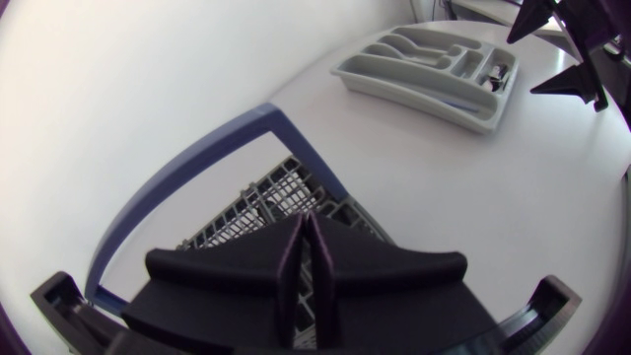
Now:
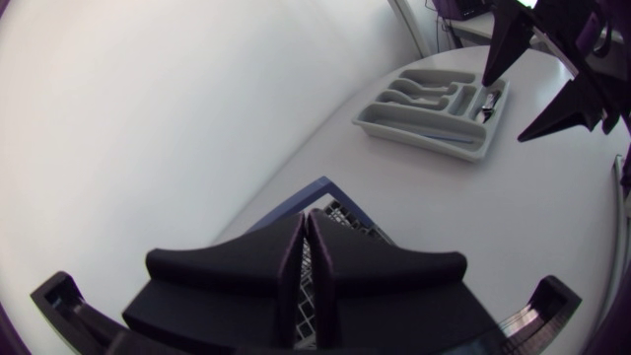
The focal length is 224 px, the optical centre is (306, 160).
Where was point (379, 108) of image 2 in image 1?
[364, 61]
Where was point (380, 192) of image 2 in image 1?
[360, 156]
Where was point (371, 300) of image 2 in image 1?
on the gripper
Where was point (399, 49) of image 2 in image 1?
[392, 13]
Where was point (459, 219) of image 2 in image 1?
[464, 202]
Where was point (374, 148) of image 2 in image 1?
[355, 104]
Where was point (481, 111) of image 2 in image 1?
[488, 80]
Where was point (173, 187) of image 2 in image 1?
[120, 139]
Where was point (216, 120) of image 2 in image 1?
[173, 62]
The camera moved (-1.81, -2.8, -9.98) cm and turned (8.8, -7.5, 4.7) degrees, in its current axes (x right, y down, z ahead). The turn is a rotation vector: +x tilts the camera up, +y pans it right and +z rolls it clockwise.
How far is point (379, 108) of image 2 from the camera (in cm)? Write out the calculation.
Match in image 1: (364, 61)
Lens distortion: too large to triangulate
Depth by eye ≈ 57.5 cm
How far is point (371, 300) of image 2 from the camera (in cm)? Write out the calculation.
Match in image 1: it moves with the camera, so can't triangulate
Depth by eye ≈ 3.9 cm
